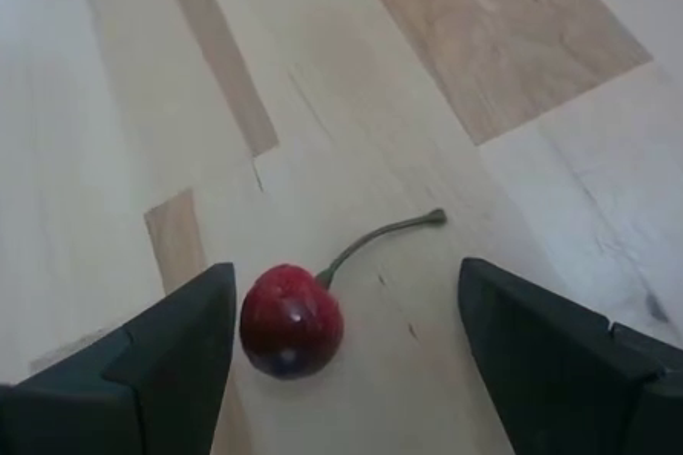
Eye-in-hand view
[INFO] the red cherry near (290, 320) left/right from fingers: left 13 millimeters
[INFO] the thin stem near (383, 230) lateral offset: right 8 millimeters
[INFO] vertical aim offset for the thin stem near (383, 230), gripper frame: up 8 millimeters
